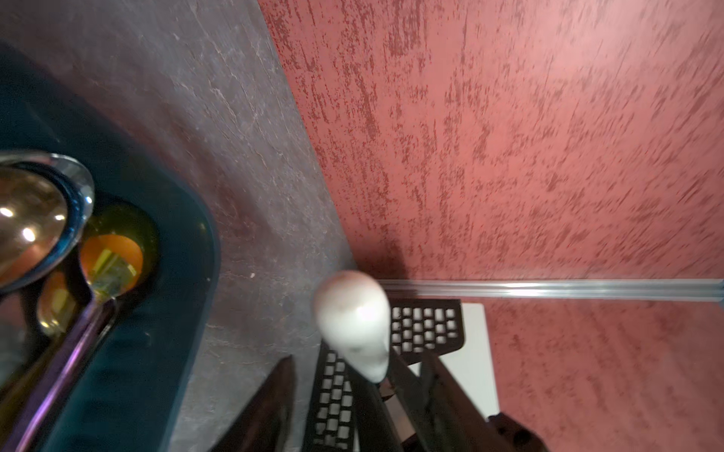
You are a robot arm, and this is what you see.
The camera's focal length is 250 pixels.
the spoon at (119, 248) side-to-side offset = 14 centimetres left
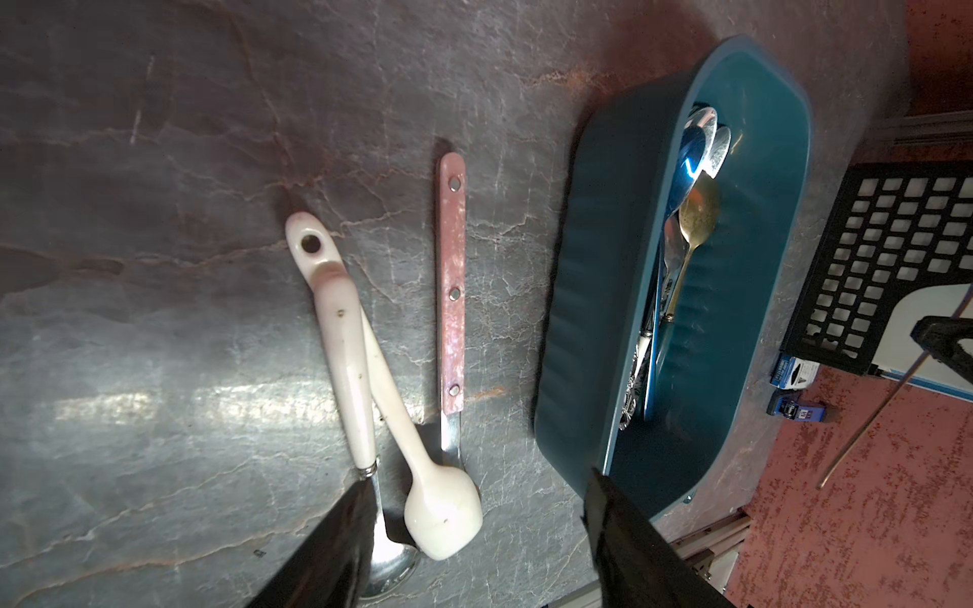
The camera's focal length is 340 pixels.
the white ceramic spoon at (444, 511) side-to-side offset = 2 centimetres left
